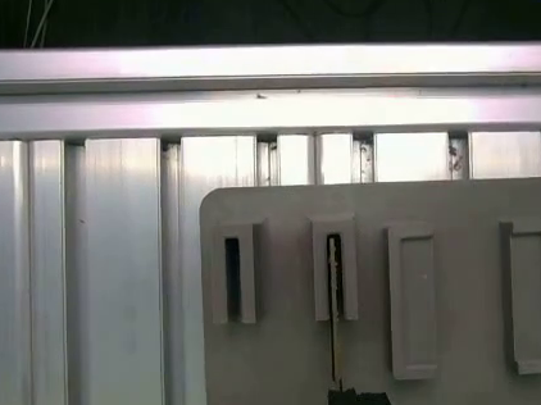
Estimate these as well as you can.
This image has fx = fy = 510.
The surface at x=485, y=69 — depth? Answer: ~8.1 in
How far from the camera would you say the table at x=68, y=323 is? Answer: ~8.5 in
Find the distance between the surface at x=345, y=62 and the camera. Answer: ~8.3 in
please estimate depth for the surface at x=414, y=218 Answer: ~7.8 in
